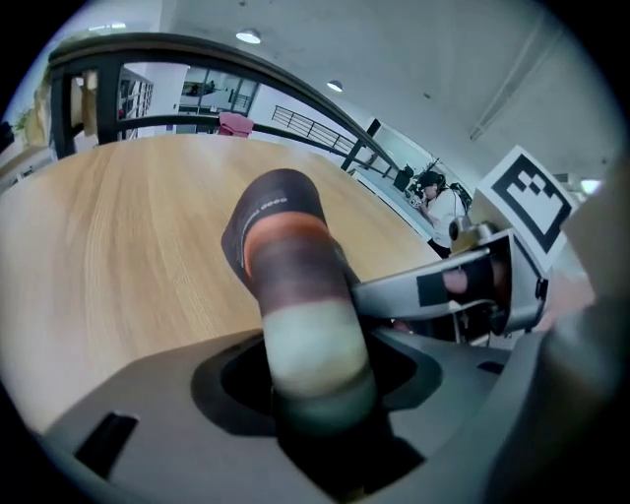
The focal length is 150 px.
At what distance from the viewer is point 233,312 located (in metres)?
0.098

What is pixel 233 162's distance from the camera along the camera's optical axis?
23.9 cm

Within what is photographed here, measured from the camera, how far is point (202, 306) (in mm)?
88

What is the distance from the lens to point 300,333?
69mm

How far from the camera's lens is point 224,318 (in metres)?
0.092

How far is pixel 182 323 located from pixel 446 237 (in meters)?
1.642

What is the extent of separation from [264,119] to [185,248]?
26.052ft

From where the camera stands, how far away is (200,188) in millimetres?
158

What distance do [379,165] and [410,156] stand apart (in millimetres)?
1174

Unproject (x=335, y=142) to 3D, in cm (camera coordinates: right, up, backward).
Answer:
(78.8, 426.0, -488.2)

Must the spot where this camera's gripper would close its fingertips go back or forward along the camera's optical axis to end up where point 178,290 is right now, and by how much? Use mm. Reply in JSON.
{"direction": "back", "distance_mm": 25}

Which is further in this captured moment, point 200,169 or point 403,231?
point 403,231

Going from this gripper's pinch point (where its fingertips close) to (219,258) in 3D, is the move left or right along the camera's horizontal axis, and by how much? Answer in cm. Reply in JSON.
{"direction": "left", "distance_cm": 9.2}

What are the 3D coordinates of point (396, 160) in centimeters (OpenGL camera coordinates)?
(287.9, 326.4, -435.6)

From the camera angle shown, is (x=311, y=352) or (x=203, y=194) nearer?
(x=311, y=352)

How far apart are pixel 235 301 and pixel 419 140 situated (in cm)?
585.7

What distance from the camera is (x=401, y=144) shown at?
4.045 m

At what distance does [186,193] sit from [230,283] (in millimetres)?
137

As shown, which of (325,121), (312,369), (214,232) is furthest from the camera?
(325,121)

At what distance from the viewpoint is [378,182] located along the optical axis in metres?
1.179

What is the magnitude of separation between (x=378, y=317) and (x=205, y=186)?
24.8 cm

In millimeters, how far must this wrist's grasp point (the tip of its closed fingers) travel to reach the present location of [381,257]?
193

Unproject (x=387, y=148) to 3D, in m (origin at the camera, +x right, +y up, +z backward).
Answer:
(2.606, 3.773, -4.351)

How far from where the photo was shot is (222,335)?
3.33 inches

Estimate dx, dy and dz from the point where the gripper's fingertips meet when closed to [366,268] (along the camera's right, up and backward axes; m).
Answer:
(0.070, 0.031, -0.105)

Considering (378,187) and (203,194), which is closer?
(203,194)

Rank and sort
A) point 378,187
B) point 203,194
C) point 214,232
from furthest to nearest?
point 378,187, point 203,194, point 214,232
